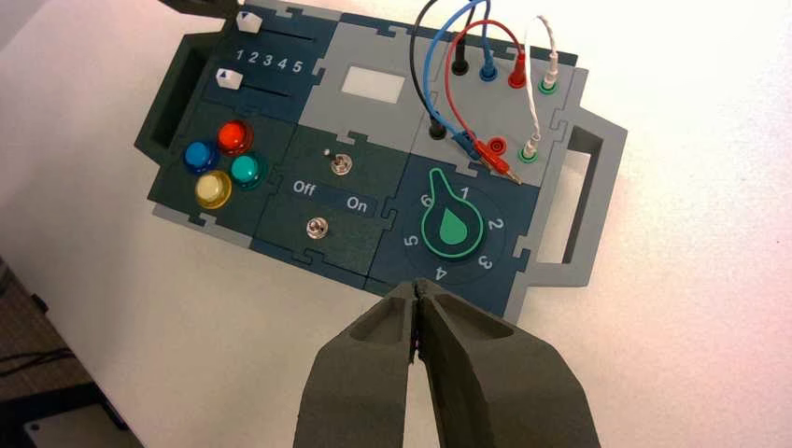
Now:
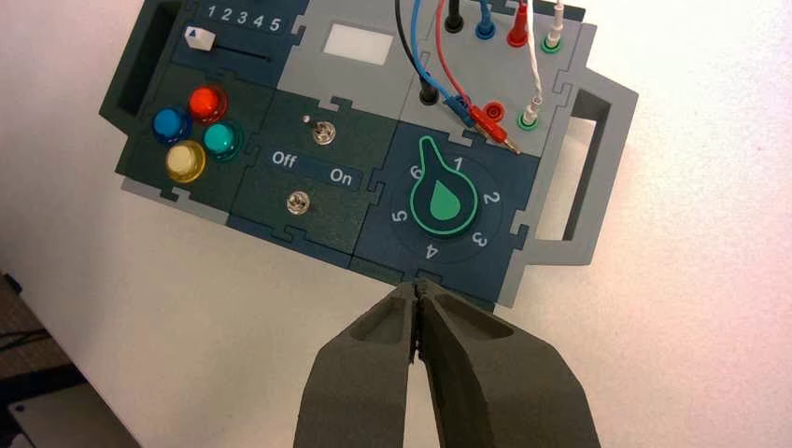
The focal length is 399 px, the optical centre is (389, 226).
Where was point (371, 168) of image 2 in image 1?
[384, 196]
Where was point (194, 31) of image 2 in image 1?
[225, 72]
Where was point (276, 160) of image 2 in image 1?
[297, 188]
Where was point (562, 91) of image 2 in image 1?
[558, 128]
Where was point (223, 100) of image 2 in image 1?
[249, 134]
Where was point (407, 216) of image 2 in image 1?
[418, 240]
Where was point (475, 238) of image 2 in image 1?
[481, 261]
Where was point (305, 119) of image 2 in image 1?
[325, 151]
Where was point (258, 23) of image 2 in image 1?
[282, 65]
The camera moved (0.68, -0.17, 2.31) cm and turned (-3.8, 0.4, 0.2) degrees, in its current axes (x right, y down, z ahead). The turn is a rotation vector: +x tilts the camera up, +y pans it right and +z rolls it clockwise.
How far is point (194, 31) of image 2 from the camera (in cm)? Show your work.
In image 1: (225, 72)
Lens distortion: small
Without the rotation = (225, 72) rotated by (3.8, -0.4, -0.2) degrees = (216, 41)
Parallax in x = 216 − 194 = 22 px
Pixels from centre = 216 − 389 = -173 px
Depth = (focal length × move right − pixels from centre × move ahead) ÷ parallax = (399 × 0.68 − (-173) × 2.31) ÷ 22 = (271.32 − (-399.63)) ÷ 22 = 670.95 ÷ 22 = 30.5 cm
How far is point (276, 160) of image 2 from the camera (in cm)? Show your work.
In image 1: (297, 188)
Lens distortion: small
Without the rotation = (297, 188) rotated by (3.8, -0.4, -0.2) degrees = (293, 161)
Parallax in x = 293 − 276 = 17 px
Pixels from centre = 293 − 389 = -96 px
Depth = (focal length × move right − pixels from centre × move ahead) ÷ parallax = (399 × 0.68 − (-96) × 2.31) ÷ 17 = (271.32 − (-221.76)) ÷ 17 = 493.08 ÷ 17 = 29.0 cm
